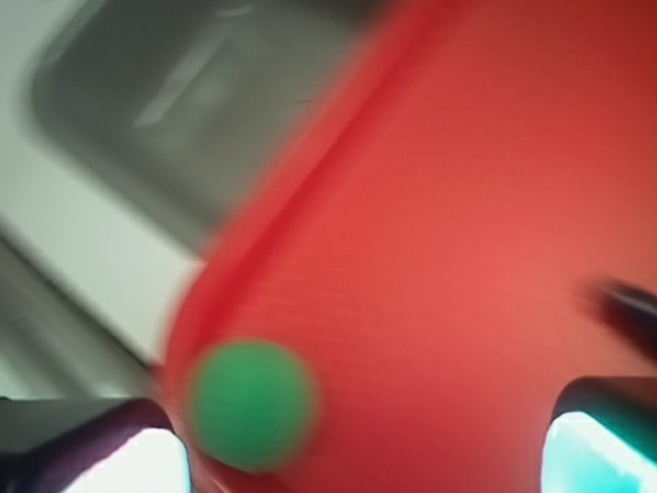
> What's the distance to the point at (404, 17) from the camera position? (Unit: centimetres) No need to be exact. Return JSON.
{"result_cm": 21}
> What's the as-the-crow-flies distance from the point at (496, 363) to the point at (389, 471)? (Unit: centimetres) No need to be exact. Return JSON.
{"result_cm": 6}
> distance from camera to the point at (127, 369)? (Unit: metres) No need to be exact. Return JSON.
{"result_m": 0.22}
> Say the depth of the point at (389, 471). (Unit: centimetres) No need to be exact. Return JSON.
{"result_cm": 17}
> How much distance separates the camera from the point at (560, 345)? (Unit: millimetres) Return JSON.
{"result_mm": 175}
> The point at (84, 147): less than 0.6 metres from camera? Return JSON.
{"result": true}
